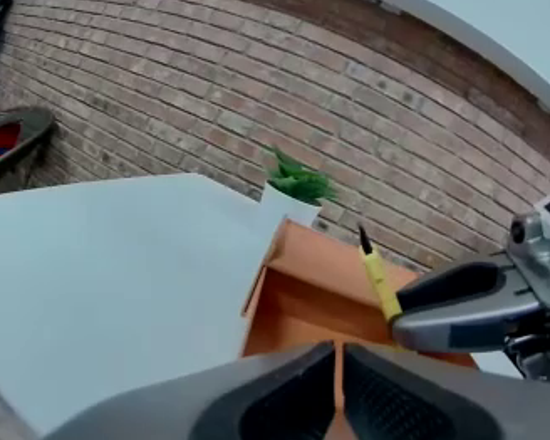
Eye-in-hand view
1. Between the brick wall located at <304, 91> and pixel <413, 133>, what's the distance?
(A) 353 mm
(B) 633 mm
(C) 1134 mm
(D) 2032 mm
A
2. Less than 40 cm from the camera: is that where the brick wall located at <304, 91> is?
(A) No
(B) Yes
A
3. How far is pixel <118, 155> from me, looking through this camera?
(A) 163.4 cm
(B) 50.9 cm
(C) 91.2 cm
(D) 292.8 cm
C
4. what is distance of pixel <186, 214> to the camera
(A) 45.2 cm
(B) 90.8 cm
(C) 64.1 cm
A
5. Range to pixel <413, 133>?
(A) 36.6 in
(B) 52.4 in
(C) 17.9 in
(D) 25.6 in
D
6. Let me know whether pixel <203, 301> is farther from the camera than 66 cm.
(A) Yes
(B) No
B
